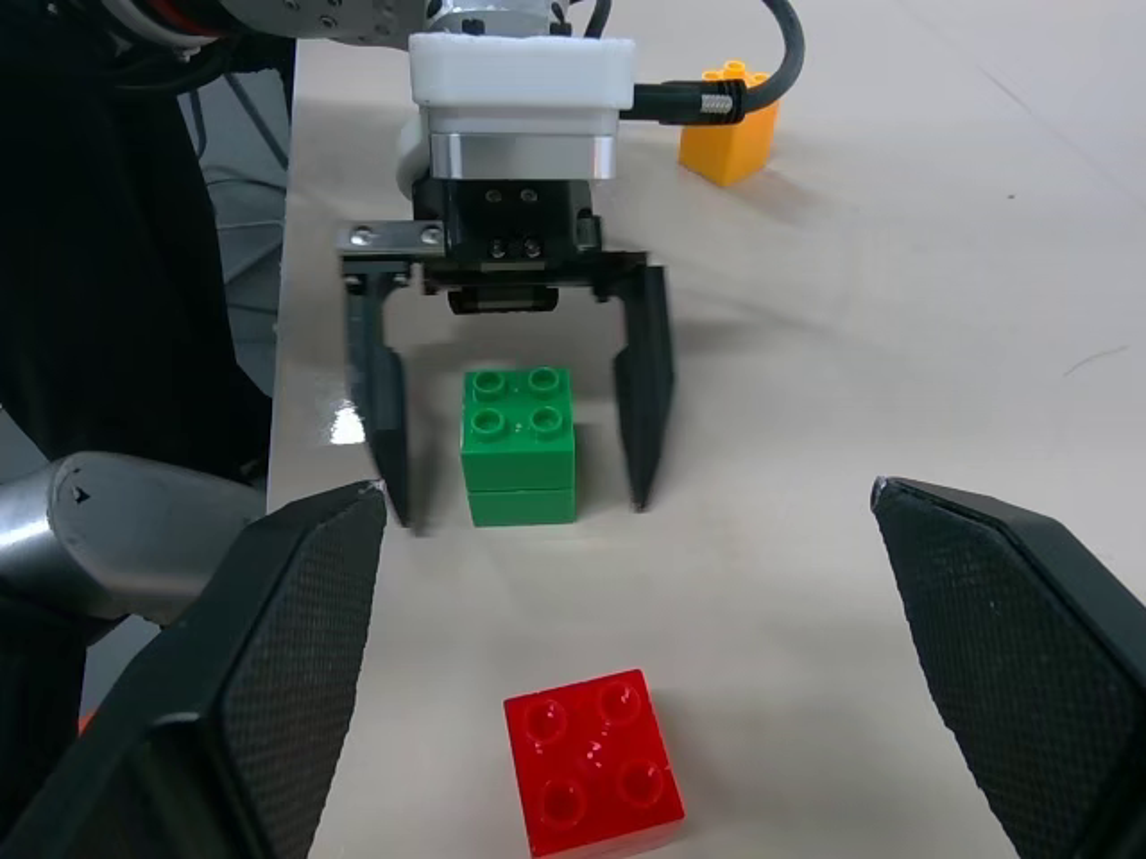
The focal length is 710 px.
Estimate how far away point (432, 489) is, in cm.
21.8
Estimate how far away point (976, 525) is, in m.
0.078
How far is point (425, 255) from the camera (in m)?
0.202
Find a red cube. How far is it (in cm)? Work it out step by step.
Location: (593, 765)
Endpoints: (518, 787), (666, 753)
Apparent size = √((666 - 518)² + (787 - 753)²) = 152 px
Physical size ≈ 2.9 cm
Depth = focal length · physical size / apparent size = 710 · 2.9 / 152 = 13.5 cm
